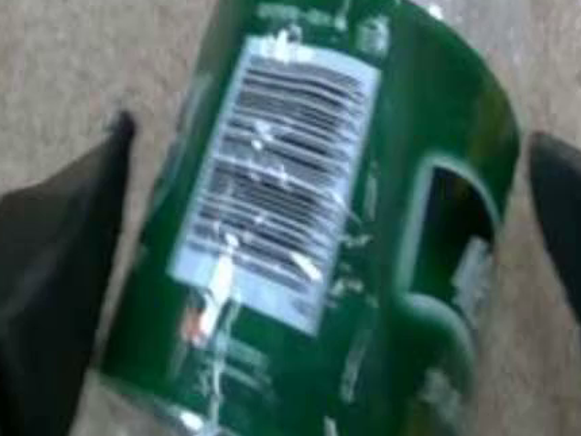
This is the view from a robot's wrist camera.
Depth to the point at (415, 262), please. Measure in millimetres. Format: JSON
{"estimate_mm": 103}
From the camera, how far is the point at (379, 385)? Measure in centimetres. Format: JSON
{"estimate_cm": 9.9}
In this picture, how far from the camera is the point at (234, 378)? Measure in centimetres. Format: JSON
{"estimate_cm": 9.7}
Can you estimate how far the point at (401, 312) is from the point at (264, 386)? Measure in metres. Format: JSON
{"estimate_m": 0.023}
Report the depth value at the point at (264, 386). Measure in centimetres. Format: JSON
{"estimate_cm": 9.6}
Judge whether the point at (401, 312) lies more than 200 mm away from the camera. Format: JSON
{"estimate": false}
